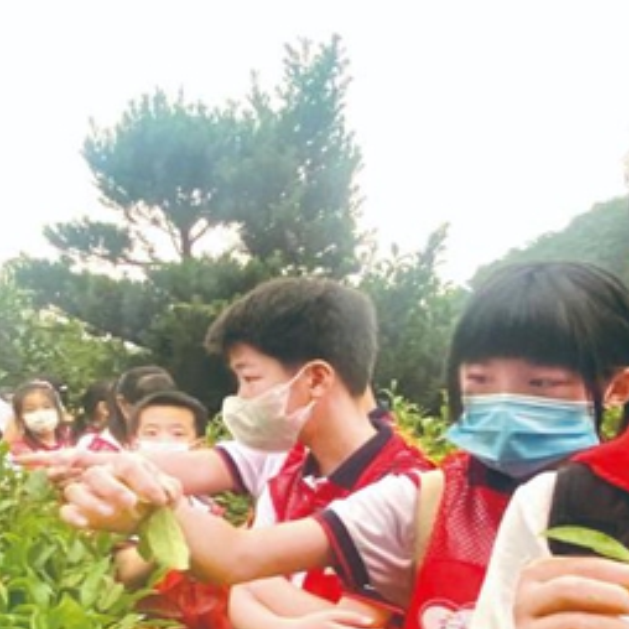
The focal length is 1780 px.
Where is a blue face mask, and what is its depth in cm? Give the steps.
Location: (523, 432)
Edge pixels: (446, 434), (595, 429)
Size in pixels = sqrt((595 - 446)^2 + (434 - 429)^2) = 149 px
True size: about 12.2 cm
Depth = focal length * true size / size in pixels = 1780 * 12.2 / 149 = 145.7 cm
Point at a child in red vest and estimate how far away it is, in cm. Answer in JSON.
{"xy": [454, 508], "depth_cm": 153.0}
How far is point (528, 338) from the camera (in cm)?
149.0
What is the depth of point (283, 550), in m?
1.545
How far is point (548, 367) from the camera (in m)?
1.492
